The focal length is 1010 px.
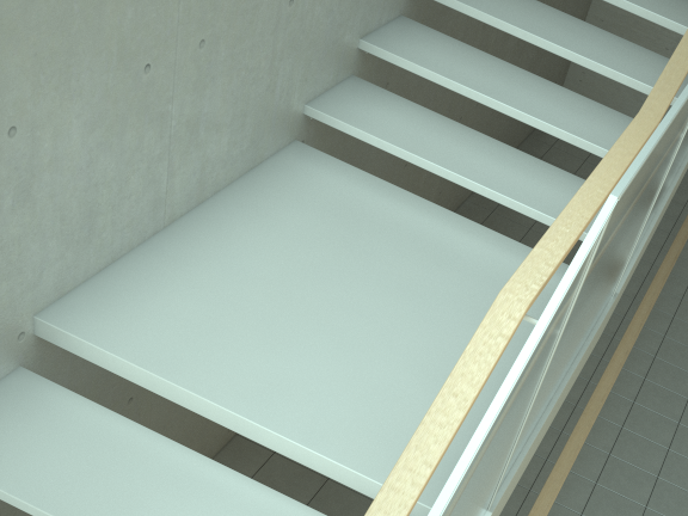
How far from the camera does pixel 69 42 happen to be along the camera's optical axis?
3.15 m

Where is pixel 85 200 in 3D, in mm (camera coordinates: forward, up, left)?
(3452, 153, 793)

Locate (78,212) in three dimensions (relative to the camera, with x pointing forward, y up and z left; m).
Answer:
(3.44, 0.12, 0.81)

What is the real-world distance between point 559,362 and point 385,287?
1.07 meters

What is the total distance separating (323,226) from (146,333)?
3.48ft

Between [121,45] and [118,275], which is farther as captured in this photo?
[118,275]

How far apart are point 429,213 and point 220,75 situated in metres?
1.05

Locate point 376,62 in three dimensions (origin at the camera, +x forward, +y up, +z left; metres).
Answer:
(5.42, 0.89, -0.17)

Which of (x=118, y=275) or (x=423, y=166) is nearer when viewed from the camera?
(x=118, y=275)

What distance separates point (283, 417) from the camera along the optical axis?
321 cm

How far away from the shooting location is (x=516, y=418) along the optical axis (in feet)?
8.22

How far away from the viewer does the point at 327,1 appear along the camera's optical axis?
4.64 meters

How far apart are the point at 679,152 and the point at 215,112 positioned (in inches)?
68.1

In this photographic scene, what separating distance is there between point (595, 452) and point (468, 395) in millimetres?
3958

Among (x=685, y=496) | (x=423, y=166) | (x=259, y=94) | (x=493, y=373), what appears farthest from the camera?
(x=685, y=496)

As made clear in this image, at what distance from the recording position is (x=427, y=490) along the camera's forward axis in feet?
10.0

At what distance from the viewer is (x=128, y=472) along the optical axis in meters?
3.08

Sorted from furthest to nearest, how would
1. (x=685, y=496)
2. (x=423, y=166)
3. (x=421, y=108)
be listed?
(x=685, y=496)
(x=421, y=108)
(x=423, y=166)

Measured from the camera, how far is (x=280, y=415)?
3.21m

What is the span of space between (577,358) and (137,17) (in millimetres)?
1776

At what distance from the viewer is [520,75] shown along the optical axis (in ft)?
17.2

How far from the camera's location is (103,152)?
3463 millimetres
